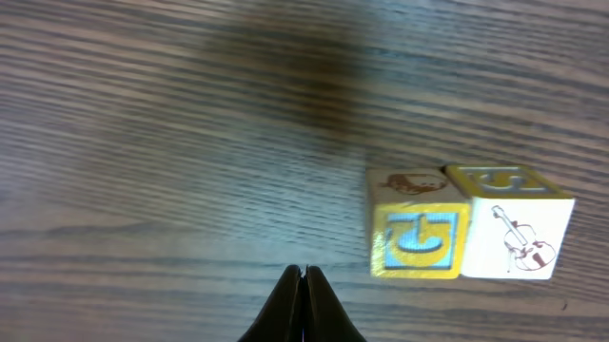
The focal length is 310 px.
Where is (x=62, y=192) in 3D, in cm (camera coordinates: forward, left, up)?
(14.4, 11.3, -1.1)

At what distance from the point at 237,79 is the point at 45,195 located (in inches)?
4.40

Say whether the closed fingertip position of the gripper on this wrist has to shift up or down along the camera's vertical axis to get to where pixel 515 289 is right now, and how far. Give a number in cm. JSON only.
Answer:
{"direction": "down", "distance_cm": 2.0}

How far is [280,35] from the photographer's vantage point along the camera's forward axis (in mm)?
110

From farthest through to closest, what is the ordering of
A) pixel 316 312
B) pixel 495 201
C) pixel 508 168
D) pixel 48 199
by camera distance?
pixel 48 199 → pixel 508 168 → pixel 495 201 → pixel 316 312

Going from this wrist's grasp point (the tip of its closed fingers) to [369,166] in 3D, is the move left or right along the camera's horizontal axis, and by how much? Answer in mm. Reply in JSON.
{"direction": "right", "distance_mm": 28}

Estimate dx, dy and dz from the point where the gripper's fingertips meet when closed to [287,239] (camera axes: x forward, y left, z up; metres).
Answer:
(0.047, 0.006, 0.003)

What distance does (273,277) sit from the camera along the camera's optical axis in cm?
15.0

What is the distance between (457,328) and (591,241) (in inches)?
2.74

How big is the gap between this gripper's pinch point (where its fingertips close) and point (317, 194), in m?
0.045

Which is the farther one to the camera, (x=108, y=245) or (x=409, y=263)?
(x=108, y=245)

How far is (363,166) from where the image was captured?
0.410 feet

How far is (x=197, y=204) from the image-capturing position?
0.139 meters

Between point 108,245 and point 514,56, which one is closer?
point 514,56

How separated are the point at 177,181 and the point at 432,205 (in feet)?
0.340

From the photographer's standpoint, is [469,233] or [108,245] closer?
[469,233]

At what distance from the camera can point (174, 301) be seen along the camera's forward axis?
0.162 metres

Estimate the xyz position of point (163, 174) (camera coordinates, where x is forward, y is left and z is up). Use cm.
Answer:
(13.5, 6.1, -0.2)

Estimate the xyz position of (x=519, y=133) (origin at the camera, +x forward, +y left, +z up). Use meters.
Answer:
(0.114, -0.081, 0.014)

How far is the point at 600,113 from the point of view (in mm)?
109

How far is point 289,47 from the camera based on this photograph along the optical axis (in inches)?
4.37

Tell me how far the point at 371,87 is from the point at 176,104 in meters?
0.076

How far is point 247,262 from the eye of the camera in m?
0.148

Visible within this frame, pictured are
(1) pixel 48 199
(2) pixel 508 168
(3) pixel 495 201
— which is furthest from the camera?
(1) pixel 48 199

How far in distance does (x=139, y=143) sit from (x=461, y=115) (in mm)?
130

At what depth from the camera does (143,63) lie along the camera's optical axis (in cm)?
11.8

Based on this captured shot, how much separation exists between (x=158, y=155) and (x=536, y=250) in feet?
0.473
